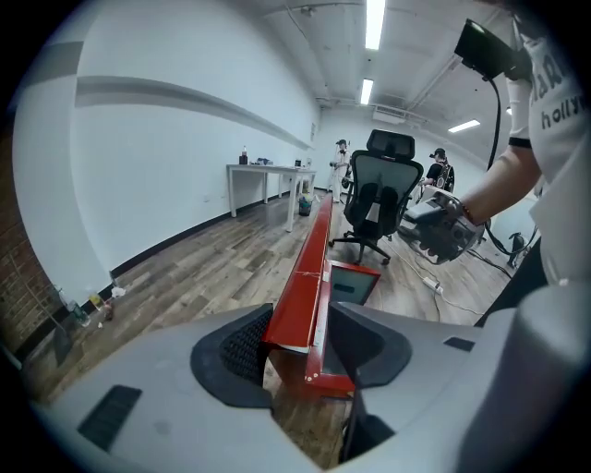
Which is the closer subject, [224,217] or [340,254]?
[340,254]

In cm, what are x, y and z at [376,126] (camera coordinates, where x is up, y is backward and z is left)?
(365.6, -357.3, -256.7)

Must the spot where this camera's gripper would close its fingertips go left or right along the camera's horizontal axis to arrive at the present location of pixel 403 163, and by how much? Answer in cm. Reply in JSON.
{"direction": "right", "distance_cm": 69.1}

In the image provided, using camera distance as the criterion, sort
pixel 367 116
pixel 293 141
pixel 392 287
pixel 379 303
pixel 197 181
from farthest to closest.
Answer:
1. pixel 367 116
2. pixel 293 141
3. pixel 197 181
4. pixel 392 287
5. pixel 379 303

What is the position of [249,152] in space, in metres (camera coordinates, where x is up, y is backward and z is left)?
(1.298, -1.926, 0.767)

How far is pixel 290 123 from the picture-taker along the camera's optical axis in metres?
2.492

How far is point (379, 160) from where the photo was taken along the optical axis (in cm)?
82.0

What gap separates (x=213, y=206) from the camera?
160.2 cm

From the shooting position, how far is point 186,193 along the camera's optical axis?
1204 mm

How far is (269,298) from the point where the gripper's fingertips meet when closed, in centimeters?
85.1

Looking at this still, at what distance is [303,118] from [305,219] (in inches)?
111.96

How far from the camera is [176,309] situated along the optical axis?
0.633 m

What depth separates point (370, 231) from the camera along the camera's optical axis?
1118mm

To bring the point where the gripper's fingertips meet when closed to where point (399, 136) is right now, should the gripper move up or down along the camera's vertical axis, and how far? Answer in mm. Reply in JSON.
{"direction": "up", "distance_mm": 679}

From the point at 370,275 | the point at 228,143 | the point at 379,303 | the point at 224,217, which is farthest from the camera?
the point at 224,217

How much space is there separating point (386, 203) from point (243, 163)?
5.735ft

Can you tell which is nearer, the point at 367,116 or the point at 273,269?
the point at 273,269

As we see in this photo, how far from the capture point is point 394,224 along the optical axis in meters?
1.035

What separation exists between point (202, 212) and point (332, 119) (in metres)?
5.035

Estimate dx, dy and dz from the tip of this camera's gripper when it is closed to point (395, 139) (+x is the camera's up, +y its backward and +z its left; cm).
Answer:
(66.6, -56.8, -60.7)

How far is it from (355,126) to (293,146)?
8.335 ft

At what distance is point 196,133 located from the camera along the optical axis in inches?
41.39

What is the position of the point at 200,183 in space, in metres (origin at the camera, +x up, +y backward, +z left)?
(0.593, -1.330, 1.105)

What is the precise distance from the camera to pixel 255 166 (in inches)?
59.16

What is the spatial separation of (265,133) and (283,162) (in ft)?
3.140

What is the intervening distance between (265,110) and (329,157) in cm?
331.1

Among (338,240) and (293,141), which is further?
(293,141)
